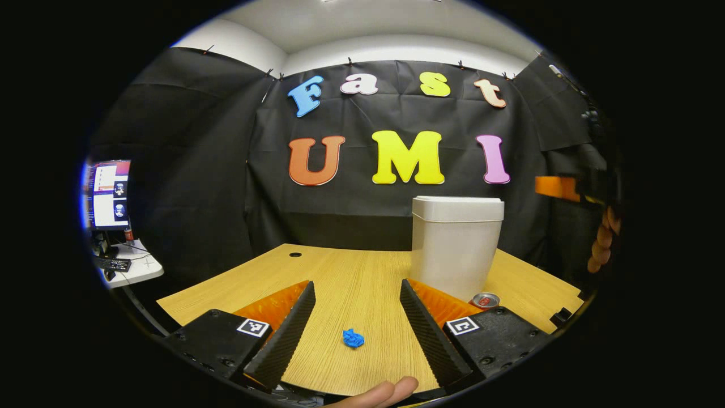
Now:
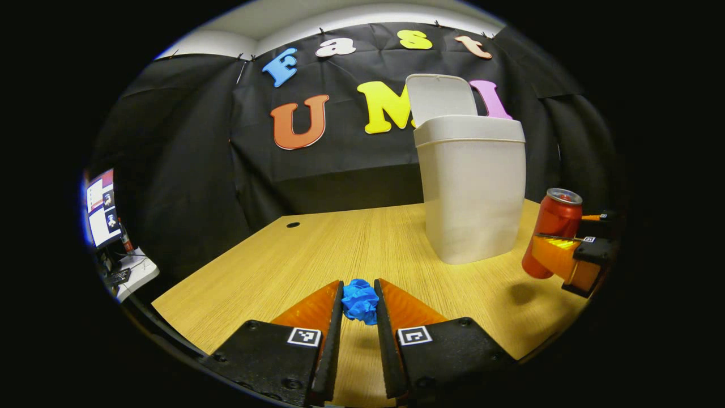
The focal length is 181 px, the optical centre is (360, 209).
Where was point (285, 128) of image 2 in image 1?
[301, 163]
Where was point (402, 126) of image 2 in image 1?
[406, 180]
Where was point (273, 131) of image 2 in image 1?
[289, 163]
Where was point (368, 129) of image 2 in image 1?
[375, 179]
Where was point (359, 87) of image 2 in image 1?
[374, 135]
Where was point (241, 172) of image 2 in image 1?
[252, 195]
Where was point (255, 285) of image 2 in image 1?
hidden
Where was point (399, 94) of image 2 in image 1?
[408, 147]
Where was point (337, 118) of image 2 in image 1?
[349, 162]
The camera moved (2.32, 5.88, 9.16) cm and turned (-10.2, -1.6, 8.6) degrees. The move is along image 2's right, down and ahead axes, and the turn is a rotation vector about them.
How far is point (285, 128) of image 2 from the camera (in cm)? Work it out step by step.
Match in image 1: (301, 163)
Lens distortion: too large to triangulate
Depth ≈ 68.0 cm
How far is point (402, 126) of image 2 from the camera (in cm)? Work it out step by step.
Match in image 1: (406, 180)
Lens distortion: too large to triangulate
Depth ≈ 64.9 cm
